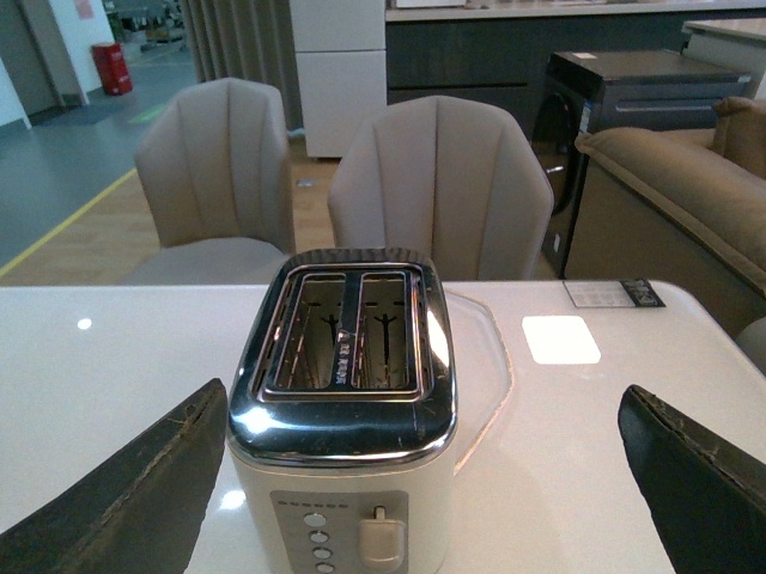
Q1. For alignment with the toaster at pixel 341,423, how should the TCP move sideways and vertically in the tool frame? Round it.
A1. Left by 3 cm, down by 14 cm

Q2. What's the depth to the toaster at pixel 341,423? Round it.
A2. 28 cm

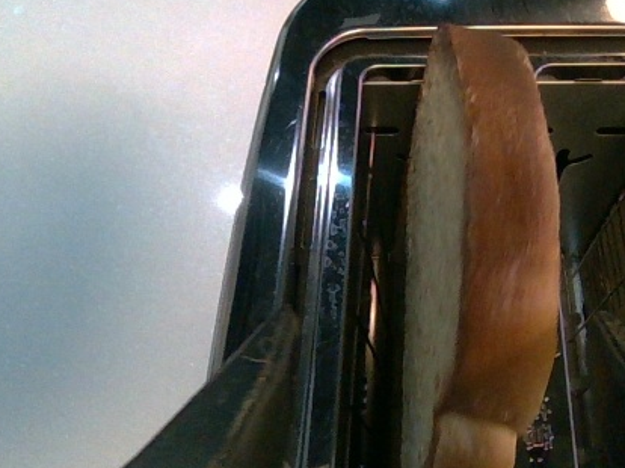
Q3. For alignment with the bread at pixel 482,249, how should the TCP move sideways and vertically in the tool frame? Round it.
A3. Right by 1 cm, up by 1 cm

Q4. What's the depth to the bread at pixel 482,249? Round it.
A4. 10 cm

